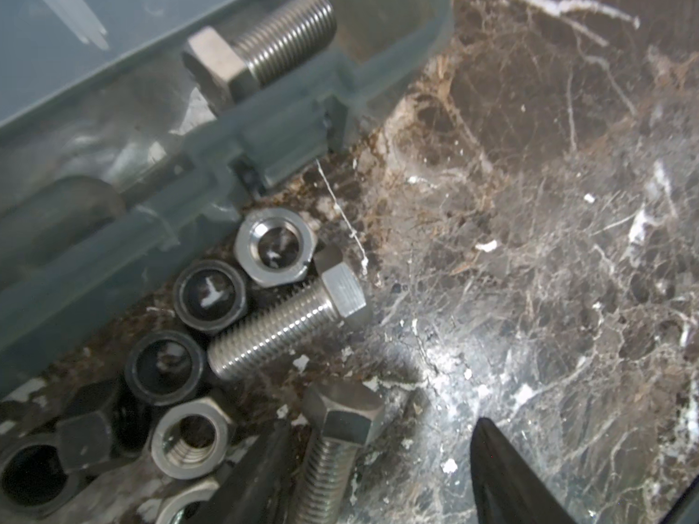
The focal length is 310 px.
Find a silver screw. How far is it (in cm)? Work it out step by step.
Position in the image: (330, 302)
Endpoints: (207, 352), (359, 285)
Span in the image = √((359 − 207)² + (352 − 285)²) = 166 px
True span ≈ 4.9 cm
Depth = focal length × true span / span in the image = 310 × 4.9 / 166 = 9.2 cm
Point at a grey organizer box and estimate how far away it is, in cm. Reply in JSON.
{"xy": [113, 244], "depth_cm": 5.7}
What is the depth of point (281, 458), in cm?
8.4
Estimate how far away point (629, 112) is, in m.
0.15
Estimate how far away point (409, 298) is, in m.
0.12
